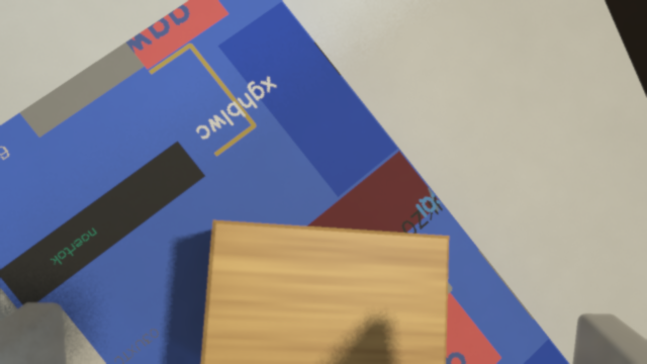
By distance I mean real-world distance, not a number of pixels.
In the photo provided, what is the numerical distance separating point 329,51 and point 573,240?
5.81 inches

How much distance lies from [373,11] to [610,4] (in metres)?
0.565

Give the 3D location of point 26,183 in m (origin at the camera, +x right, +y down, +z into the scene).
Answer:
(-0.108, 0.001, 0.209)

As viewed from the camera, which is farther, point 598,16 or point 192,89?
point 598,16

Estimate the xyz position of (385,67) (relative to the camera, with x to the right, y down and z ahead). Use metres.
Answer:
(0.029, -0.054, 0.269)

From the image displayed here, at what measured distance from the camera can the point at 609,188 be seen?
0.282 metres

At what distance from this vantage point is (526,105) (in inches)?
11.00

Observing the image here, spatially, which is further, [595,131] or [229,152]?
[595,131]

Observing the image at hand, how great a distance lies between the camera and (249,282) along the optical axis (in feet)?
0.543

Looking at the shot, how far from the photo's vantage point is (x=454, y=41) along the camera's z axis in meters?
0.277

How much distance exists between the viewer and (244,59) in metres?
0.229

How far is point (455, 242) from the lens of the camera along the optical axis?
235 millimetres

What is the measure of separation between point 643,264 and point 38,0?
0.304 metres

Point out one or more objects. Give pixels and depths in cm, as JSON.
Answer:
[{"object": "book", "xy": [198, 157], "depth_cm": 22.1}, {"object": "block", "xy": [325, 295], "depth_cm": 16.9}]

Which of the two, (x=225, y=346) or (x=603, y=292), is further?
(x=603, y=292)

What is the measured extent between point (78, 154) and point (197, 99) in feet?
0.159

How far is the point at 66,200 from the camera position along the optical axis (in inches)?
8.27

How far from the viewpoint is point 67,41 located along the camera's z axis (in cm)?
24.4
